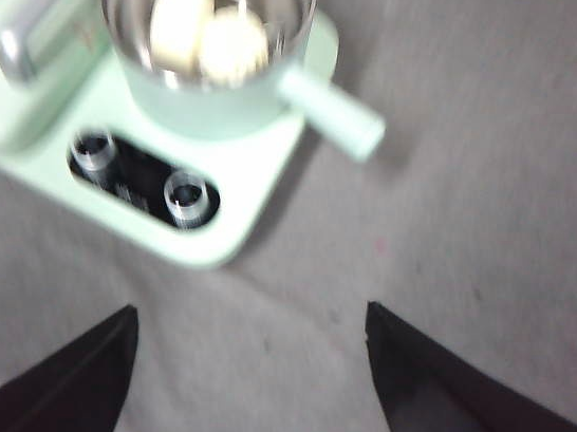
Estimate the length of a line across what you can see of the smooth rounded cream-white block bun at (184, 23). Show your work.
Real span ≈ 3.9 cm
Opposite edges: (152, 15), (203, 29)
Span in pixels = √((203 - 152)² + (29 - 15)²) = 53 px
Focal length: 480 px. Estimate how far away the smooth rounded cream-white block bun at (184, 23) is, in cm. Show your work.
Depth = focal length × real span / span in pixels = 480 × 3.9 / 53 = 35.3 cm
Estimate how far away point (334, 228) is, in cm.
43.6
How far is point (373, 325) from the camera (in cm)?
11.6
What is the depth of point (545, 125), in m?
0.48
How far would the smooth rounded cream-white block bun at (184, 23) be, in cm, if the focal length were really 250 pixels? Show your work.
Depth = focal length × real span / span in pixels = 250 × 3.9 / 53 = 18.4 cm
